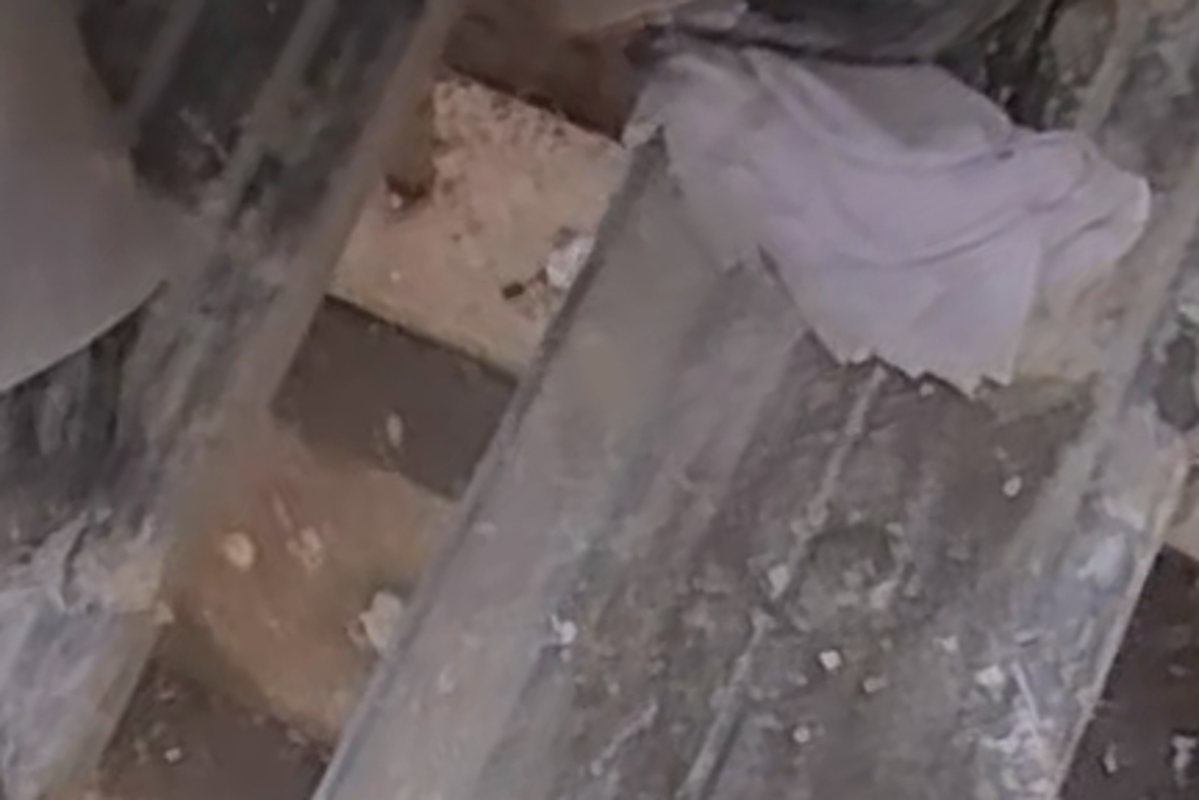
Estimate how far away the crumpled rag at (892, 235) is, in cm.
62.8
